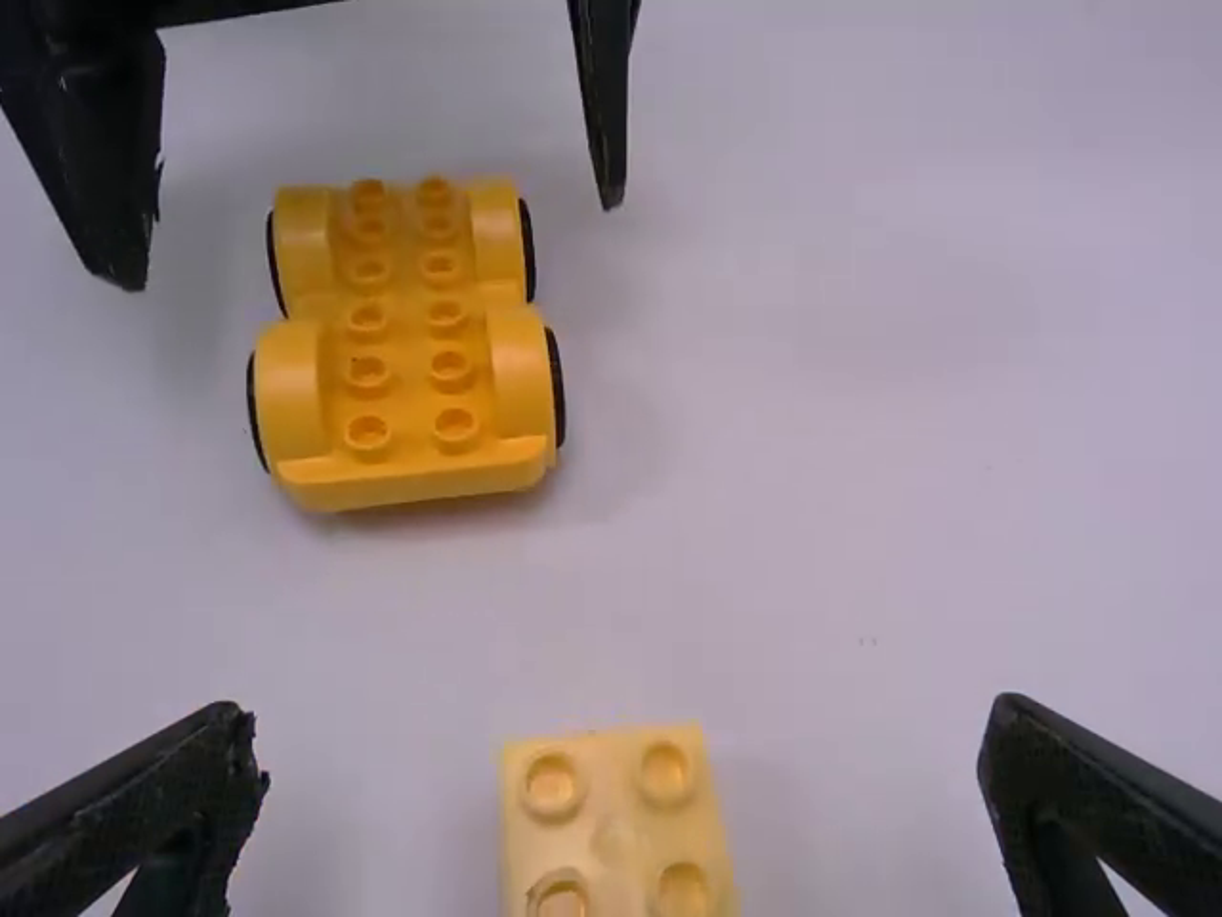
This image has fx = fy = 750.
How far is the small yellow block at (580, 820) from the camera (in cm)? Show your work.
Physical size ≈ 3.1 cm
Edge pixels: (501, 820), (720, 820)
Size in the image = 720 - 501 = 219 px
Distance = focal length * physical size / size in the image = 750 * 3.1 / 219 = 10.6 cm
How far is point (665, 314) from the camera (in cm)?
20.8
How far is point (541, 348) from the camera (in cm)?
14.9
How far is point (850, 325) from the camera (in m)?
0.212
